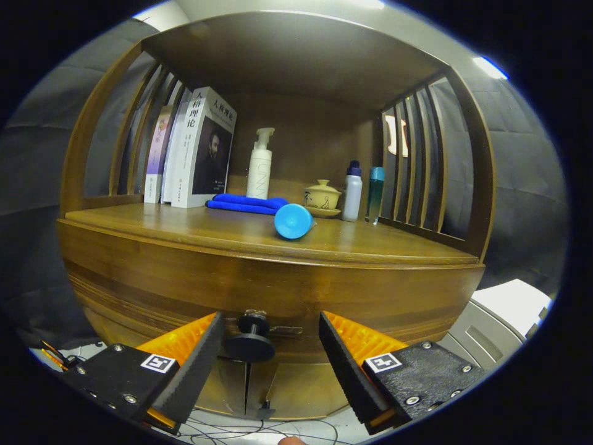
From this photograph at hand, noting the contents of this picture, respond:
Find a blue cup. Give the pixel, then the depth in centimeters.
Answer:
(293,220), 17.1 centimeters

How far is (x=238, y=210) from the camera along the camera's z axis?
0.337 meters

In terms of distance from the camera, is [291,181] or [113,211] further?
[291,181]

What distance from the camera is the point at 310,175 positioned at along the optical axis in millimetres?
504

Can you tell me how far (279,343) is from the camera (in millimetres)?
148

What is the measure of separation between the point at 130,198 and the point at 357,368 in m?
0.406

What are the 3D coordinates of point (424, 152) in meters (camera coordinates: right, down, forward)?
(0.247, -0.151, 0.305)

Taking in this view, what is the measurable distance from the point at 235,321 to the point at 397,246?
7.12 inches

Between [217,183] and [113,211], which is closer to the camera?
[113,211]

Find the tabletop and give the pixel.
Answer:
(192, 225)

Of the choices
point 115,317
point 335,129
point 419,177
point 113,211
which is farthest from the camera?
point 335,129

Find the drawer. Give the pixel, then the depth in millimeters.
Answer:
(265, 296), 144 millimeters

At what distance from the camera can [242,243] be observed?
147 millimetres

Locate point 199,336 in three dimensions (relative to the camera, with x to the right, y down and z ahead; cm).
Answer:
(-5.8, 8.2, 9.6)

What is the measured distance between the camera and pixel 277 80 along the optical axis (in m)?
0.379

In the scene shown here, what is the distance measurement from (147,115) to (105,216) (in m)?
0.252

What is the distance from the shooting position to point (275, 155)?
1.603 feet

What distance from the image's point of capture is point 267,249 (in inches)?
5.80

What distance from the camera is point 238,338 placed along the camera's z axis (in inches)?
4.34

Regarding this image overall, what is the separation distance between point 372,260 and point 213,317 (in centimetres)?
13.4
